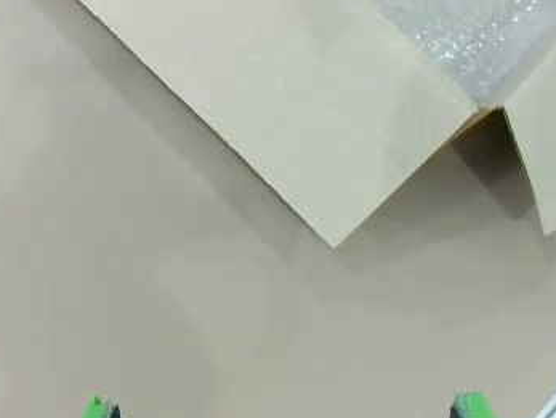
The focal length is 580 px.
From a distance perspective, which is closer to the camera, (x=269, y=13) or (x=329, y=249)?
(x=269, y=13)

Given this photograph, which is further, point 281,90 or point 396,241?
point 396,241

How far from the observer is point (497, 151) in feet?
1.397

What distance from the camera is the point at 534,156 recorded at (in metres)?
0.340

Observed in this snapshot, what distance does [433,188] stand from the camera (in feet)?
1.373

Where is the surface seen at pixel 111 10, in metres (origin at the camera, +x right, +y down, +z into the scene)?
(-0.118, -0.144, 0.389)

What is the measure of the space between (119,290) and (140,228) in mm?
47

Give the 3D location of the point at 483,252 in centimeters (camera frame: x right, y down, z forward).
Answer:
(15.2, 3.1, 41.3)

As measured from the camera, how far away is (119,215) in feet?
1.322

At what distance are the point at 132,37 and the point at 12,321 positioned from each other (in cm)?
22.1

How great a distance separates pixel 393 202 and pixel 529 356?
6.21 inches

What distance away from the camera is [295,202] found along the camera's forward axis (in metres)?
0.377

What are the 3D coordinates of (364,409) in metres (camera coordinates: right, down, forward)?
(0.062, 0.141, 0.391)

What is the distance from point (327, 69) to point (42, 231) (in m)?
0.230

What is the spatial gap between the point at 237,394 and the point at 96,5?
296 mm

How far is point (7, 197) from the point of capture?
400 mm

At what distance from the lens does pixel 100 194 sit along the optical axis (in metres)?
0.404

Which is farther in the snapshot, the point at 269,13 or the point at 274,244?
the point at 274,244

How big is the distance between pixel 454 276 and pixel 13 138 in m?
0.344

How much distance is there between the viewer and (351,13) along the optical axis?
334 mm

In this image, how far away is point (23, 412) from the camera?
37.7 cm

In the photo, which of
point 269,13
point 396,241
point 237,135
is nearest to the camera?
point 269,13

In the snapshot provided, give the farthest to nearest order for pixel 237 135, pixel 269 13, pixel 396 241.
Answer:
pixel 396 241, pixel 237 135, pixel 269 13
